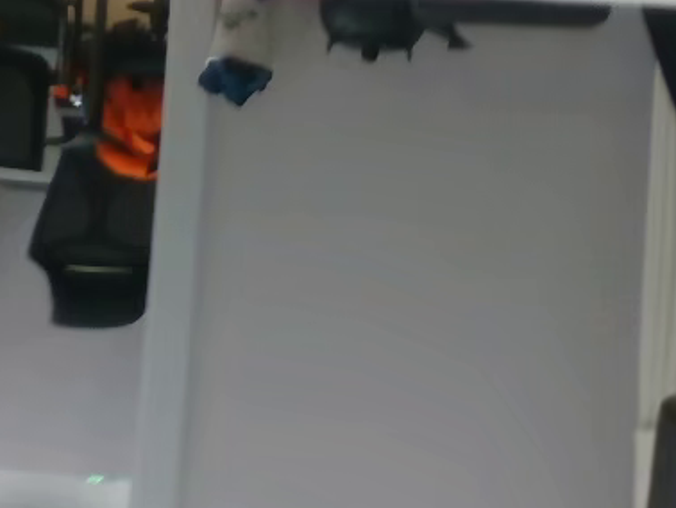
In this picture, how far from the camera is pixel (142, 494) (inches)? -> 58.0 inches.
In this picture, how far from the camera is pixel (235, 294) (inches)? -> 57.2 inches.
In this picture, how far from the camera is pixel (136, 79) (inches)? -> 130.5 inches.
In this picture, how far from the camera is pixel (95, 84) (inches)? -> 124.5 inches.
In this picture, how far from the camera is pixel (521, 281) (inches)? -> 54.2 inches.
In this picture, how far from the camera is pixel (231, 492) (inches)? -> 57.2 inches.
